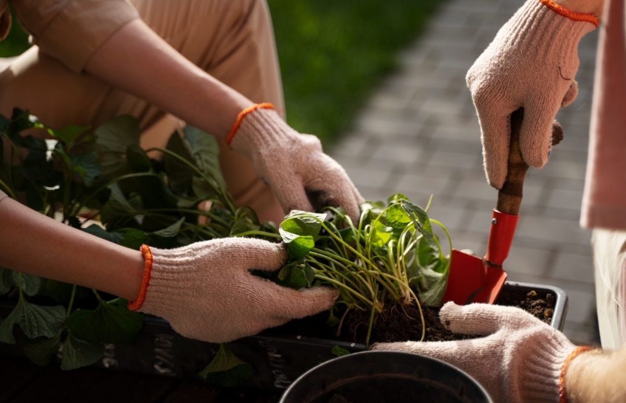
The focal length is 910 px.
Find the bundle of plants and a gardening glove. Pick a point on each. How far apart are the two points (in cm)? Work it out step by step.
Bundle of plants: at (366, 261), depth ≈ 102.5 cm
Gardening glove: at (222, 288), depth ≈ 95.4 cm
Difference across the image ≈ 15.6 cm
Depth difference = 102.5 - 95.4 = 7.1 cm
Total distance = √(difference across the image² + depth difference²) = √(15.6² + 7.1²) = 17.1 cm
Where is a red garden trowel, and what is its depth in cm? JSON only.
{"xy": [501, 233], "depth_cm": 102.2}
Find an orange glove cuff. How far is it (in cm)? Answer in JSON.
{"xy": [144, 280], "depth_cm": 95.0}
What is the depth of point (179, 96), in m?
1.165
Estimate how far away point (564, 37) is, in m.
0.928
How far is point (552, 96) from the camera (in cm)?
93.6
